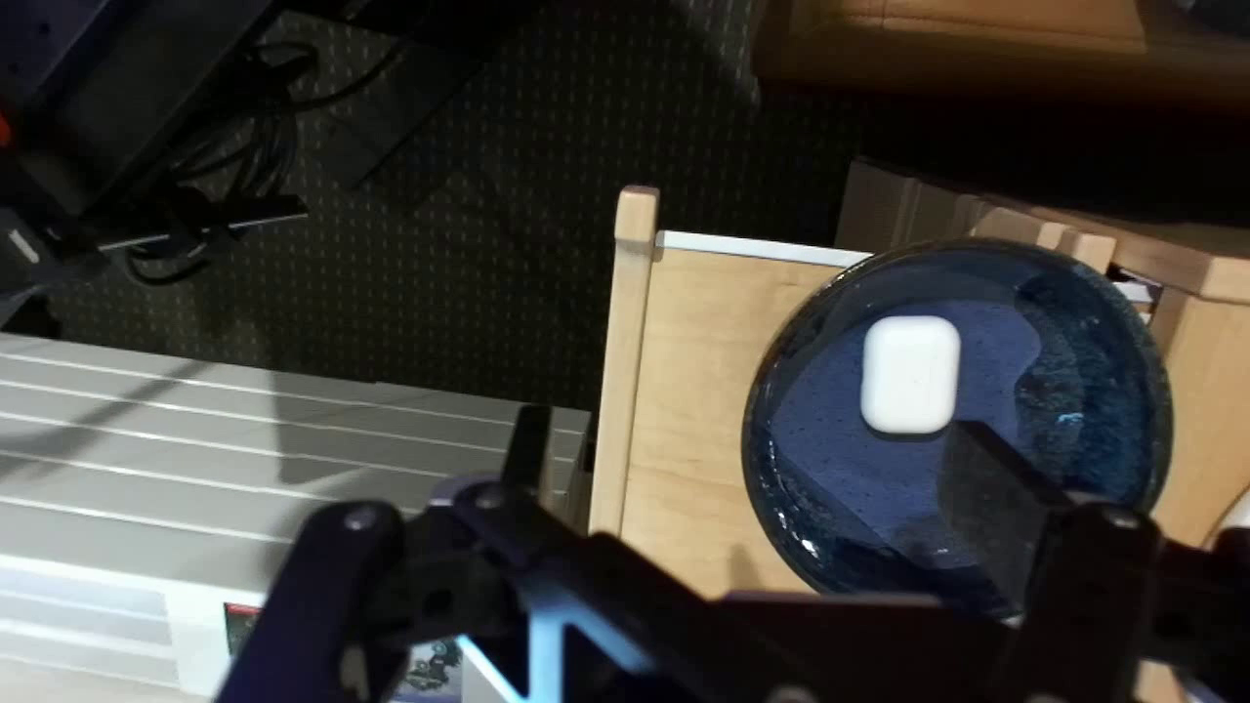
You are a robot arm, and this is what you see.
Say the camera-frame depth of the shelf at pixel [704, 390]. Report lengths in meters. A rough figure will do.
about 0.40 m
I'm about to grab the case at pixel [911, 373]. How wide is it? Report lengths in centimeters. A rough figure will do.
about 5 cm
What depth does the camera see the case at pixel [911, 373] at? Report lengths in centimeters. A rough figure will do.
about 36 cm
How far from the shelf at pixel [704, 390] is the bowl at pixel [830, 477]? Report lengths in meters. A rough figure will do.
about 0.08 m
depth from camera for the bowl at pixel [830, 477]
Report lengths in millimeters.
about 389 mm
